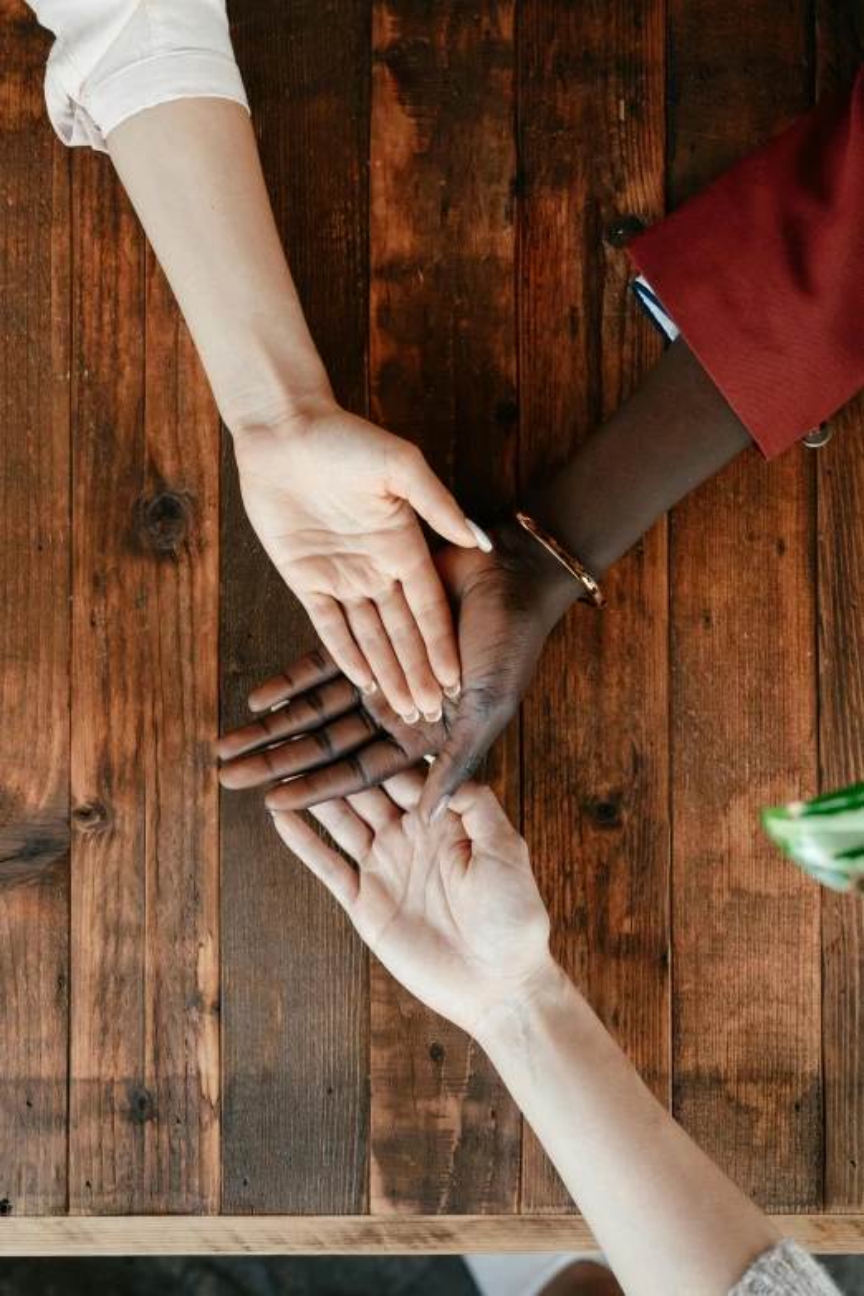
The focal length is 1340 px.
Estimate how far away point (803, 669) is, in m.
0.815
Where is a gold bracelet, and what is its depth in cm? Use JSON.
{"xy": [561, 558], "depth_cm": 75.7}
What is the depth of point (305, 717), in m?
0.767
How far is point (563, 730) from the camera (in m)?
0.810
